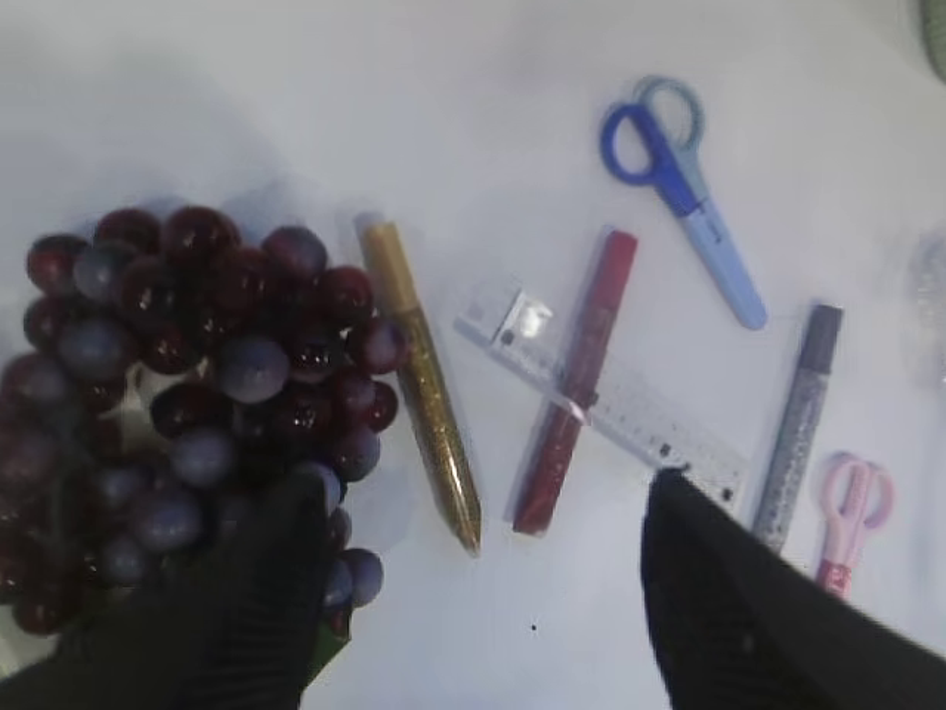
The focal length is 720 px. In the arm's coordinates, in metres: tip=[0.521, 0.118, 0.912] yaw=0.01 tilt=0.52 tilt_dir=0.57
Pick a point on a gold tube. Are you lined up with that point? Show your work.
Gold tube: at (422, 377)
Going straight down, the gripper lands at: (331, 407)
Gap right in the picture ≈ 0.042 m
Gap up in the picture ≈ 0.001 m
Picture right, in the arm's axes = (cos(yaw), sin(yaw)) = (cos(0.01), sin(0.01)) = (1.000, 0.010)
Picture up, in the arm's axes = (-sin(yaw), cos(yaw)) = (-0.010, 1.000)
Move = gap right × picture right + gap up × picture up = 0.042 × (1.000, 0.010) + 0.001 × (-0.010, 1.000) = (0.042, 0.001) m
New position = tip + move = (0.521, 0.118) + (0.042, 0.001) = (0.563, 0.119) m
Distance to move = √(0.042² + 0.001²) = 0.042 m
Lined up (within 0.02 m)? 0.042 ≥ 0.02, so no
